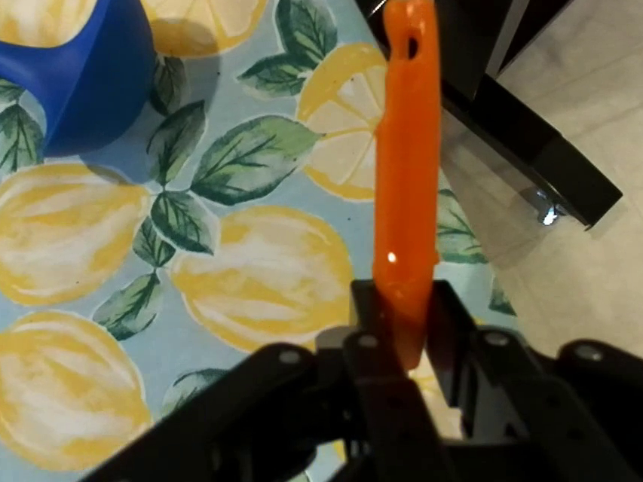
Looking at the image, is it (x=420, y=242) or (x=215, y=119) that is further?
(x=215, y=119)

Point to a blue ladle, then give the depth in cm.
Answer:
(102, 80), 21.4 cm

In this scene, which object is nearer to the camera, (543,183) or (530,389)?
(530,389)

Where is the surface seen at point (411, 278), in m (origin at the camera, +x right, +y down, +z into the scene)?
(0.025, 0.010, 0.154)

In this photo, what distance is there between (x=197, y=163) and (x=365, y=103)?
84 mm

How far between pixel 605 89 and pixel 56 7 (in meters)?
1.015

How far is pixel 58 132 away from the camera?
214 mm

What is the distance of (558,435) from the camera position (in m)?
0.089

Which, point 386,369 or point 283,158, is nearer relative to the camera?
point 386,369

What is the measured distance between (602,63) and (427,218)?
107.4 centimetres

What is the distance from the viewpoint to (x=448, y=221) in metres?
0.246

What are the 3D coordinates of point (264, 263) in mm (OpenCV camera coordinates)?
(-26, 10, 250)

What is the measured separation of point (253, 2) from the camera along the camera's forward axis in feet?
0.895

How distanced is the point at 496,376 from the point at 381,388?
25 millimetres

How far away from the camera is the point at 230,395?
106mm

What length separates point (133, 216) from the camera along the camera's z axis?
0.849 ft

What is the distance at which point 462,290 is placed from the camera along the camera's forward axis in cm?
23.9

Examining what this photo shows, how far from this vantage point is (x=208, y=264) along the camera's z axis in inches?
9.96
